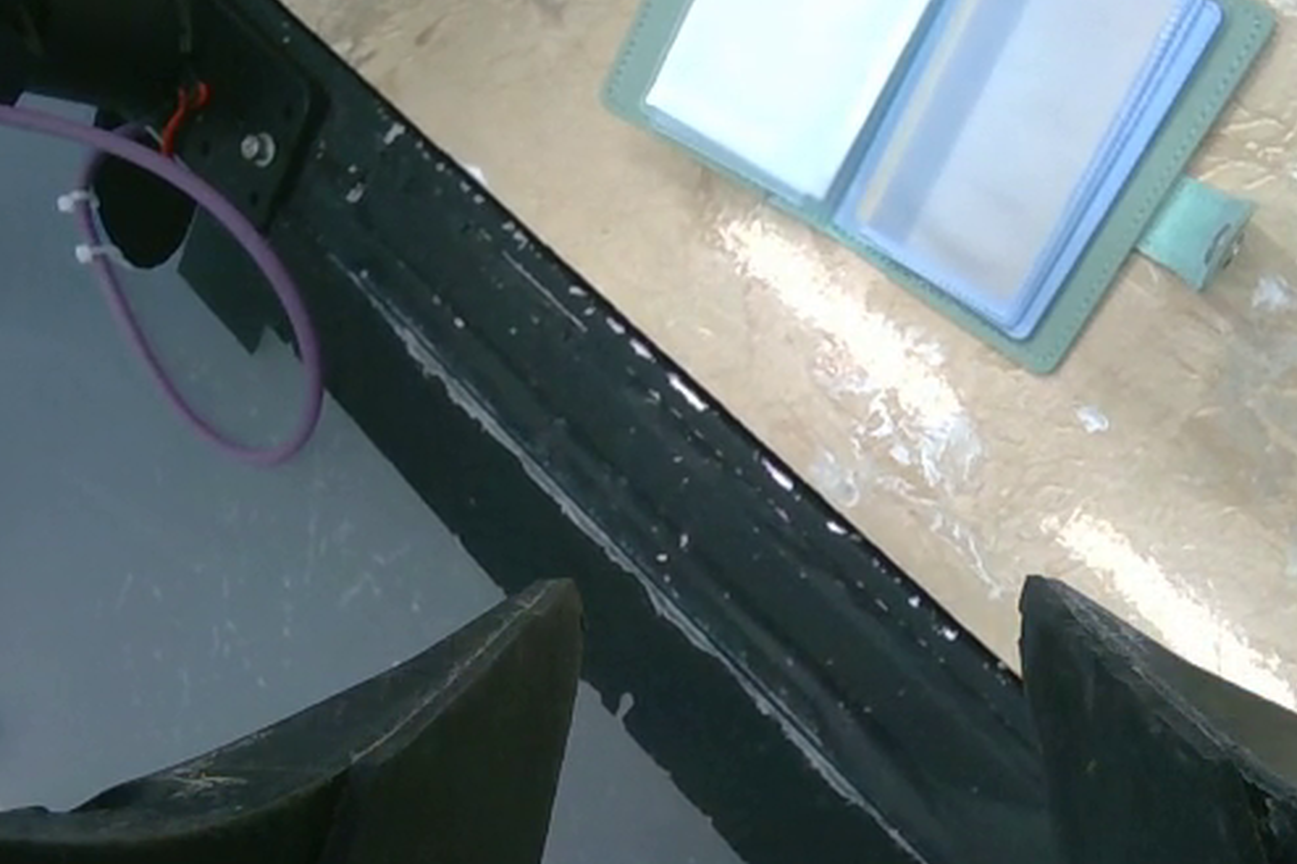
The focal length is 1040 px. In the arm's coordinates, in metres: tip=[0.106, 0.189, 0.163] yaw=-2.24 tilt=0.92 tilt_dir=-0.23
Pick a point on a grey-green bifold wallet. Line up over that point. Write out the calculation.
Grey-green bifold wallet: at (978, 87)
Where the gripper would land: (1076, 509)
Offset right in the picture ~ -0.024 m
Offset up in the picture ~ 0.112 m
Picture right, in the arm's axes = (cos(yaw), sin(yaw)) = (cos(-2.24), sin(-2.24)) = (-0.620, -0.784)
Picture up, in the arm's axes = (-sin(yaw), cos(yaw)) = (0.784, -0.620)
Move = offset right * picture right + offset up * picture up = -0.024 * (-0.620, -0.784) + 0.112 * (0.784, -0.620) = (0.103, -0.051) m
New position = tip + move = (0.106, 0.189) + (0.103, -0.051) = (0.209, 0.138) m
Length of the move = sqrt(0.103**2 + (-0.051)**2) = 0.115 m
Lined up already (within 0.02 m)? 0.115 >= 0.02, so no
